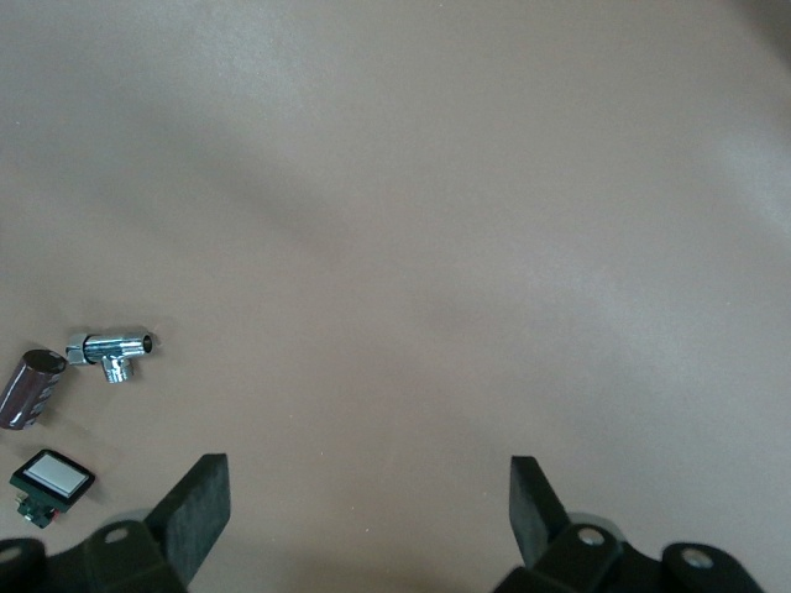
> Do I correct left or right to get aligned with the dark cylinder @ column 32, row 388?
left
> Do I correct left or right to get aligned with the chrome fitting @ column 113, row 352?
left
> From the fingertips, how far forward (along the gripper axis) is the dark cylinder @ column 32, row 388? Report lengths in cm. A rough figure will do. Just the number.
20
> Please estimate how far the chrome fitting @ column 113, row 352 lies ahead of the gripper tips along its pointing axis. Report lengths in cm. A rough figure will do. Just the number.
20
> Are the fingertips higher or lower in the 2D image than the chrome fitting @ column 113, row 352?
lower
